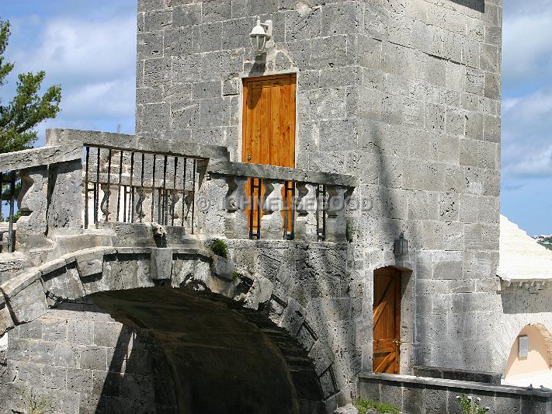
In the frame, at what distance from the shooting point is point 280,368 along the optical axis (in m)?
11.3

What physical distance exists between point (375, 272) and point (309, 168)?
1.53m

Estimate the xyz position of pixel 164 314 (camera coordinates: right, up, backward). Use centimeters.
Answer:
(-136, -131, -1154)

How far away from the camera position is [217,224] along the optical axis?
9263 mm

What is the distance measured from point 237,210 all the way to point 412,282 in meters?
3.32

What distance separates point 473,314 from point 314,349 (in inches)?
130

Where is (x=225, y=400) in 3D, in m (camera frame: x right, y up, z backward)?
(-0.67, -2.55, -12.49)

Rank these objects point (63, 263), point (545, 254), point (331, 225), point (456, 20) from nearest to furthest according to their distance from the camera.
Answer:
1. point (63, 263)
2. point (331, 225)
3. point (456, 20)
4. point (545, 254)

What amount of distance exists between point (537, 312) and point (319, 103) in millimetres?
5461

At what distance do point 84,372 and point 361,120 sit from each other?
580 cm

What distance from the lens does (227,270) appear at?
925 centimetres

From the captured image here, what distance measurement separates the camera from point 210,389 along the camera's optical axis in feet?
41.4

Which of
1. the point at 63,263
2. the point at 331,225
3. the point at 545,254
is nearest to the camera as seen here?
the point at 63,263

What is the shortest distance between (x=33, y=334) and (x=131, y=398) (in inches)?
89.8

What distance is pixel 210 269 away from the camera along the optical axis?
9.17 metres

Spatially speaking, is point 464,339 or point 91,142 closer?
point 91,142

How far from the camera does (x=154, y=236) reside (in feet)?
28.2

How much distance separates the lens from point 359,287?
11.0 meters

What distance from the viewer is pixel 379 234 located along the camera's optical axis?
11279 millimetres

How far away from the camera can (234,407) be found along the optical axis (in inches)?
488

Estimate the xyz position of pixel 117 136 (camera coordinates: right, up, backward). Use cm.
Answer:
(-139, 62, -829)

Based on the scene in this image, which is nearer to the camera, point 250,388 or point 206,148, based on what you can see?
point 206,148
